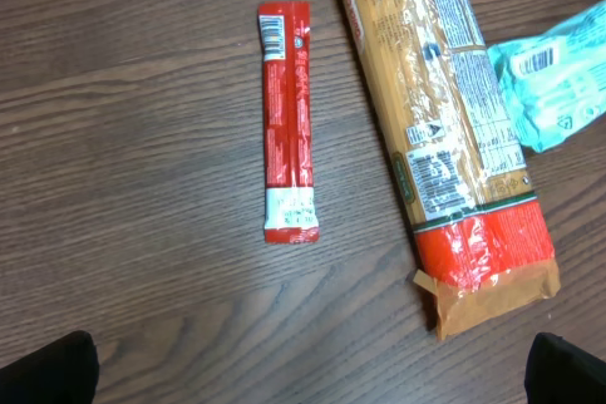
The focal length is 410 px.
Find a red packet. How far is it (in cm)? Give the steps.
Location: (292, 223)
Edges: (265, 123), (311, 121)
Size in the image = √((311 - 265)² + (123 - 121)²) = 46 px
Actual size ≈ 2.8 cm
Distance from the camera = focal length × actual size / size in the image = 410 × 2.8 / 46 = 25.0 cm
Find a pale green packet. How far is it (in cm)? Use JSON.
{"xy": [576, 69], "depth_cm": 26.9}
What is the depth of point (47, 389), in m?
0.077
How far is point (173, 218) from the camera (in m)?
0.246
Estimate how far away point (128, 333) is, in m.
0.235
